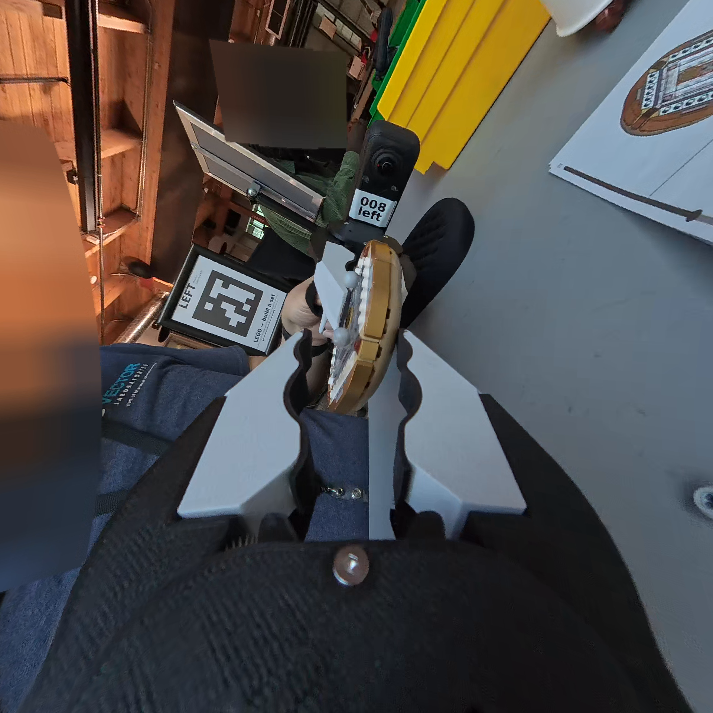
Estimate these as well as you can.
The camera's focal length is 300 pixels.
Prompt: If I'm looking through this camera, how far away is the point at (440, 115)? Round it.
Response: 14 in

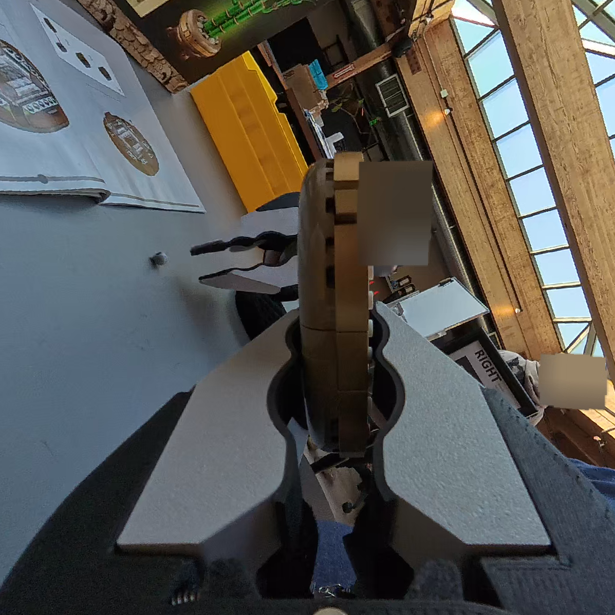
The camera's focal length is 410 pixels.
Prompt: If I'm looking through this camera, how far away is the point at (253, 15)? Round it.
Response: 20 in

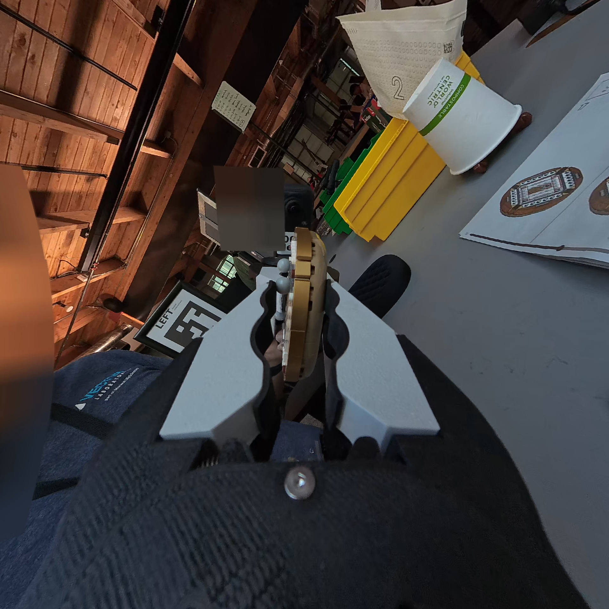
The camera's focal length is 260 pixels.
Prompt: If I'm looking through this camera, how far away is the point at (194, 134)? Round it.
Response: 178 in

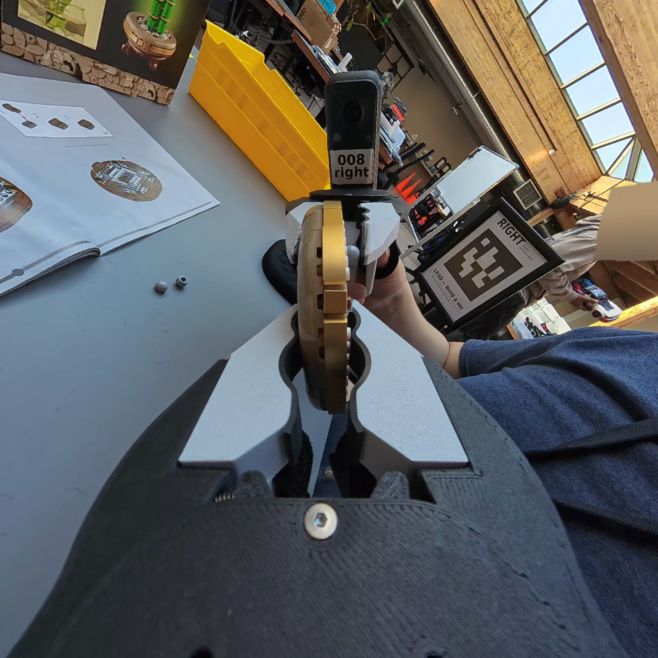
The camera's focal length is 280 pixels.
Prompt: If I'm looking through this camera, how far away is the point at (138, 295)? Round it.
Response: 9 in

